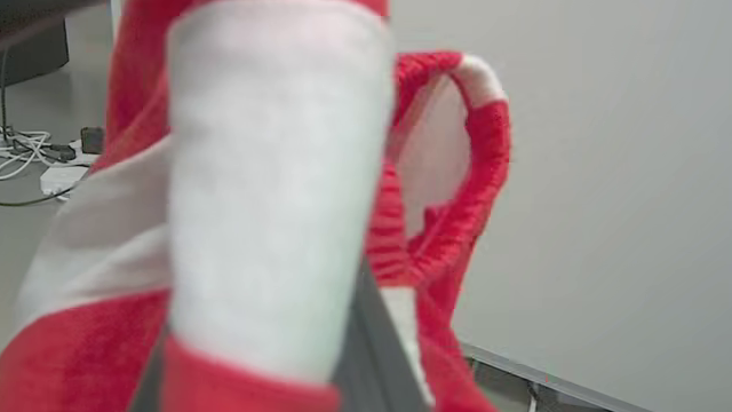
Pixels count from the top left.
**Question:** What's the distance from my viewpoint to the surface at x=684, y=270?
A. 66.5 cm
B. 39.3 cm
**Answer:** A

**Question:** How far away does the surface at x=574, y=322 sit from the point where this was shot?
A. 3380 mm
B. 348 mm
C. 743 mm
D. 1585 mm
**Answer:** C

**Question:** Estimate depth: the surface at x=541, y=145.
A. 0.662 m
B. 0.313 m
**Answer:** A

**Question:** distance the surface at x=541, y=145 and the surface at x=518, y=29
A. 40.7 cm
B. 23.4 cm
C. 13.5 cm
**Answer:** C

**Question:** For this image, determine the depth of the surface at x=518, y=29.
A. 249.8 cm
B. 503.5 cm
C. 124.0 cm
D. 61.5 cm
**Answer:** D

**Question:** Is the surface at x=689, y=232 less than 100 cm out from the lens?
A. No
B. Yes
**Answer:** B

